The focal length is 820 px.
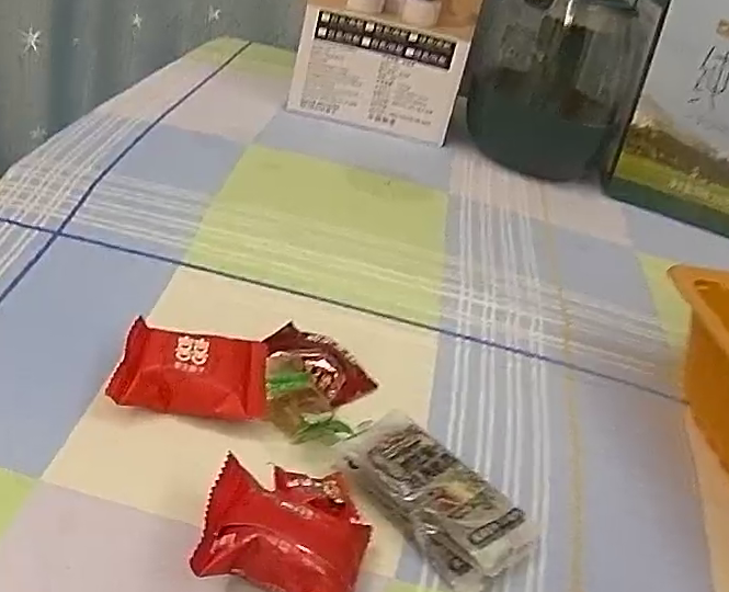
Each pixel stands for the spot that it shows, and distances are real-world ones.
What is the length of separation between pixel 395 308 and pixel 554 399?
10.1cm

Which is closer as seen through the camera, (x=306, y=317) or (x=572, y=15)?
(x=306, y=317)

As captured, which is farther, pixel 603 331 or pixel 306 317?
pixel 603 331

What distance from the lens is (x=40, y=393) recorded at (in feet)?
1.13

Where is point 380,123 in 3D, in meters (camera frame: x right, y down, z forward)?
(0.014, -0.143, 0.666)

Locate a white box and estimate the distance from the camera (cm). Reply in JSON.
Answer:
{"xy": [391, 21], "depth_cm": 62.3}

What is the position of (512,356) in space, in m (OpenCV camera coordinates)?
(0.081, 0.032, 0.444)

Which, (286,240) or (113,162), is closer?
(286,240)

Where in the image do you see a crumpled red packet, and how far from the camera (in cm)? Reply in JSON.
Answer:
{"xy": [283, 545], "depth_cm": 26.8}

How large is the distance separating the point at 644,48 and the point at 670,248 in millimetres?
163

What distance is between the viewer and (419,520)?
1.017ft

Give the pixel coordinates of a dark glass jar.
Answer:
(554, 75)

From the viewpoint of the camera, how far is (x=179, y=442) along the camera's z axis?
0.34 m

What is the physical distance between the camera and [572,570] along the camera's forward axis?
0.32 metres

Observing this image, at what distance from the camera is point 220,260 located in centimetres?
45.9

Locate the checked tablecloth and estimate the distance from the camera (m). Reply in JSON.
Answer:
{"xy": [308, 213], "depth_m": 0.523}

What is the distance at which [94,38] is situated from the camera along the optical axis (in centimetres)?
90.8

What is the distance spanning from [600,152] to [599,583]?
43.0 centimetres

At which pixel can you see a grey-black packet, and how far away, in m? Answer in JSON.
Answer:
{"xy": [445, 501], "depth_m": 0.312}

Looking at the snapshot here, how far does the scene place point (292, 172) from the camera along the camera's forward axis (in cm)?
57.0

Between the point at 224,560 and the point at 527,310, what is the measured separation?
26.9 centimetres

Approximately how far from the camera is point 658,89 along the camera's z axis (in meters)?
0.62
